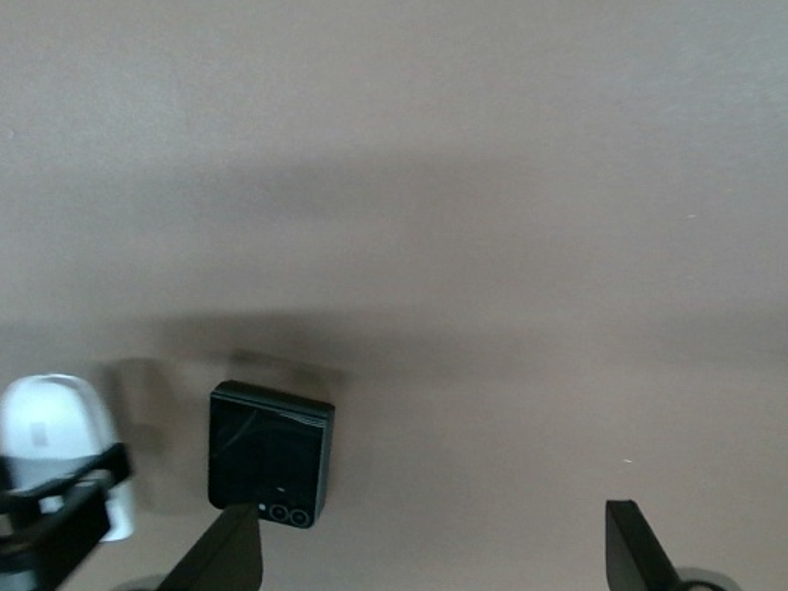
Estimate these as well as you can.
(1) is the gripper right of the phone
Write 1 for yes and 0 for no.
Solution: 1
(2) Question for the scene: gripper goes 98 mm ahead in its facing direction — is the held mouse still beyond it? Write 1 for yes and 0 for no.
Solution: 1
(3) how much left or right till im lined up with the held mouse
Solution: left: 234 mm
(4) How far is it, along the gripper's heading, from the fingertips to the phone?
Solution: 181 mm
